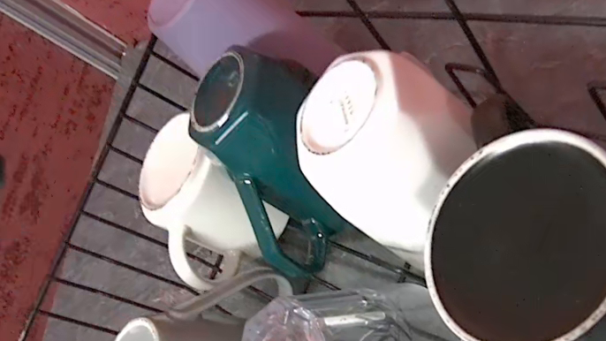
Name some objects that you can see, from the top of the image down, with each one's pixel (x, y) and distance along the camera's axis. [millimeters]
1. teal mug: [246, 105]; 318 mm
2. white mug: [380, 139]; 252 mm
3. white mug: [185, 190]; 391 mm

